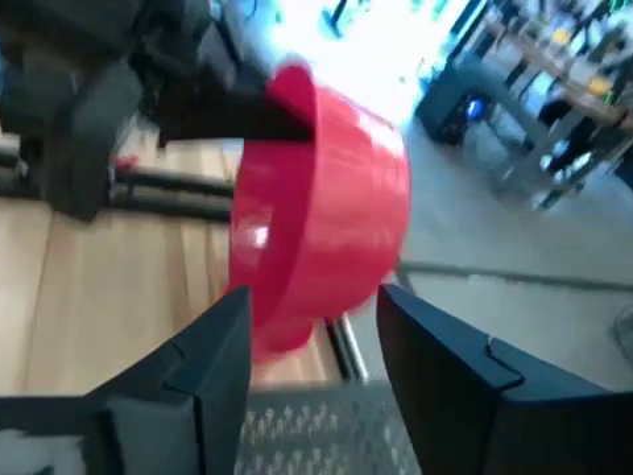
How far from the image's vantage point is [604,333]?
8.675ft

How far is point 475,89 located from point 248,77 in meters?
3.602

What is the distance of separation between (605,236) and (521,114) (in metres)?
1.327

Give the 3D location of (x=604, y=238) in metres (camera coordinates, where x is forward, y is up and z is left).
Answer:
(3.684, -0.005, -2.355)

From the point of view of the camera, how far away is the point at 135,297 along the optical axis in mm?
491

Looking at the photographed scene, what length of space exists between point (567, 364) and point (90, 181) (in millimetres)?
2606

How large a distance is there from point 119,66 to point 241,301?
113mm

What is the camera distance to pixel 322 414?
348 mm

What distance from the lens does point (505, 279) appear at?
8.477ft

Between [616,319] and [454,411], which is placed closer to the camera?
[454,411]

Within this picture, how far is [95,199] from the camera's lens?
15.0 centimetres

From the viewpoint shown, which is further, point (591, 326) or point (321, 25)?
point (321, 25)

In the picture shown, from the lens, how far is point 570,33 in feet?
11.369

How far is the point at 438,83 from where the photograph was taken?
3616 mm

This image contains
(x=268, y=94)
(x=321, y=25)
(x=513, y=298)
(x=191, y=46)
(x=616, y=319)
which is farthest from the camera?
(x=321, y=25)

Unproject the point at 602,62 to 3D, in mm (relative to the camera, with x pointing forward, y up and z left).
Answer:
(3108, 1214, -1975)

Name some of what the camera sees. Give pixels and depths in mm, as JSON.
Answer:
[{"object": "red bowl", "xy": [325, 198], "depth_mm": 177}]

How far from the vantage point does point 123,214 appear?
56.3cm
